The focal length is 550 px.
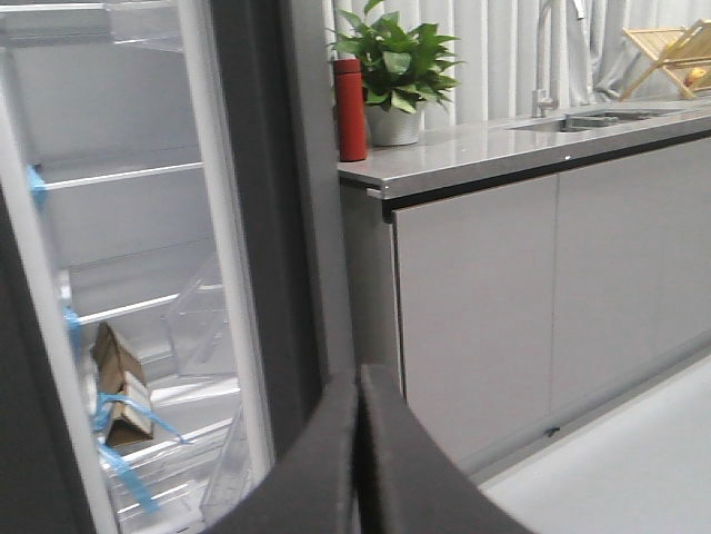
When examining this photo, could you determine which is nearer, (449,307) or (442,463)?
(442,463)

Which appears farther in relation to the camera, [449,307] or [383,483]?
[449,307]

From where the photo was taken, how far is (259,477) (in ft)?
1.558

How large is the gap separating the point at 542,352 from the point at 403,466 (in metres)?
1.493

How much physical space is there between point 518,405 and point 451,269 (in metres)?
0.487

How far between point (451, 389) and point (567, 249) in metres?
0.475

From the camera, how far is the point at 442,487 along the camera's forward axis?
0.234 feet

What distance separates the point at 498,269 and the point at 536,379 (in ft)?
1.247

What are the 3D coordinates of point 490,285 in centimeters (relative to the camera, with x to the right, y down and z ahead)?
(32.7, 7.4, 129.3)

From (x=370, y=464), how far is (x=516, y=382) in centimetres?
143.7

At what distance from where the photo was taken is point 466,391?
132.6 cm

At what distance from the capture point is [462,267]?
1.233 m

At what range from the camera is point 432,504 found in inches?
2.63

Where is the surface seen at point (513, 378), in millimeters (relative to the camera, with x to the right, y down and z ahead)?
(419, 322, 1420)

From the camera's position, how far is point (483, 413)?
138.0 cm

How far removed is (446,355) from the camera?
1.267 m

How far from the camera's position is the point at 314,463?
7.8 cm

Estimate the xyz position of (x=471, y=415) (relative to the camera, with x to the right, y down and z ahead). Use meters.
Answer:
(0.295, 0.397, 1.354)

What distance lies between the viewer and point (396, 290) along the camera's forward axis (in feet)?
3.721
